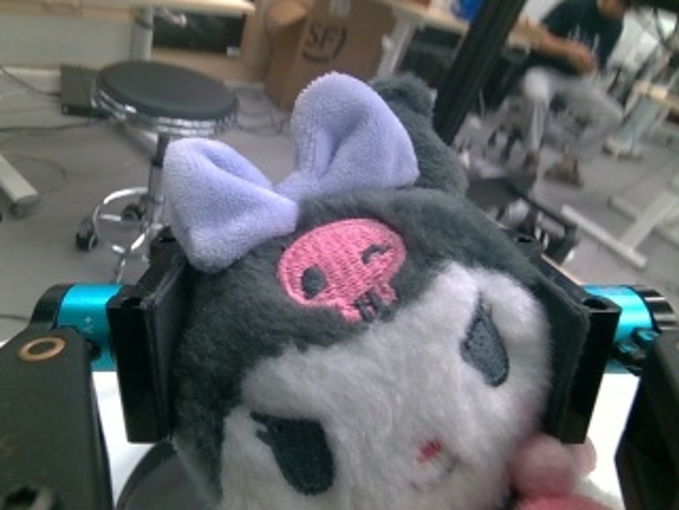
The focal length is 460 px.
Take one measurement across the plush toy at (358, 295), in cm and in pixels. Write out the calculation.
True span: about 6.4 cm
Opposite edges: (194, 302), (555, 287)
Span in the image = sqrt((555 - 194)^2 + (302 - 287)^2) = 361 px
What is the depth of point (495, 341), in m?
0.076
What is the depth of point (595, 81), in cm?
295.3
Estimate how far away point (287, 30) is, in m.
2.460
